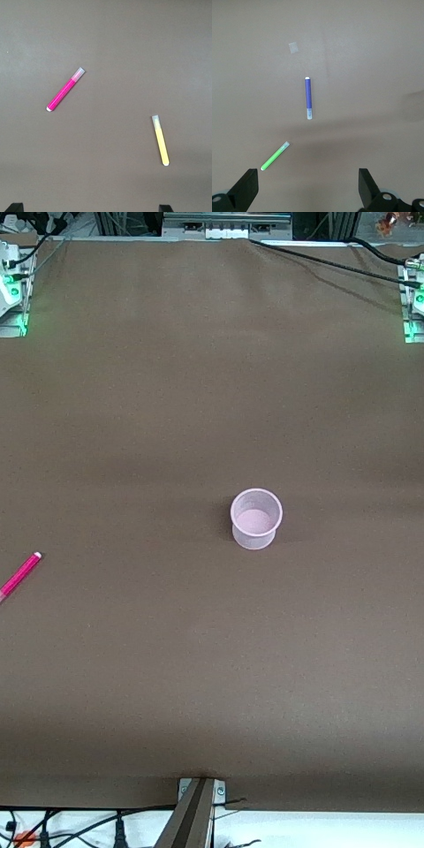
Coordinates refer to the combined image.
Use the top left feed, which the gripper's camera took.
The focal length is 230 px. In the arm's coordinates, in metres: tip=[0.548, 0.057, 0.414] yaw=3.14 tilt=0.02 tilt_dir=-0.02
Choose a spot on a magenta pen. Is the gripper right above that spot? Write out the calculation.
Magenta pen: at (65, 90)
Going straight down, the gripper lands at: (106, 131)
Error right in the image ≈ -0.099 m
Error up in the image ≈ 0.105 m
Image right, in the arm's axes = (cos(yaw), sin(yaw)) = (cos(3.14), sin(3.14)) = (-1.000, 0.002)
Image up, in the arm's axes = (-sin(yaw), cos(yaw)) = (-0.002, -1.000)
Move = error right × image right + error up × image up = -0.099 × (-1.000, 0.002) + 0.105 × (-0.002, -1.000) = (0.099, -0.105) m
Goal = tip + move = (0.548, 0.057) + (0.099, -0.105) = (0.647, -0.048) m
Length of the move = √(0.099² + (-0.105)²) = 0.144 m
Lined up (within 0.02 m)? 0.144 ≥ 0.02, so no
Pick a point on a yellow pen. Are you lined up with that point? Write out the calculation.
Yellow pen: at (159, 140)
Going straight down, the gripper lands at: (106, 131)
Error right in the image ≈ 0.134 m
Error up in the image ≈ -0.026 m
Image right, in the arm's axes = (cos(yaw), sin(yaw)) = (cos(3.14), sin(3.14)) = (-1.000, 0.002)
Image up, in the arm's axes = (-sin(yaw), cos(yaw)) = (-0.002, -1.000)
Move = error right × image right + error up × image up = 0.134 × (-1.000, 0.002) + (-0.026) × (-0.002, -1.000) = (-0.134, 0.026) m
Goal = tip + move = (0.548, 0.057) + (-0.134, 0.026) = (0.414, 0.083) m
Length of the move = √((-0.134)² + 0.026²) = 0.136 m
Lined up (within 0.02 m)? 0.136 ≥ 0.02, so no
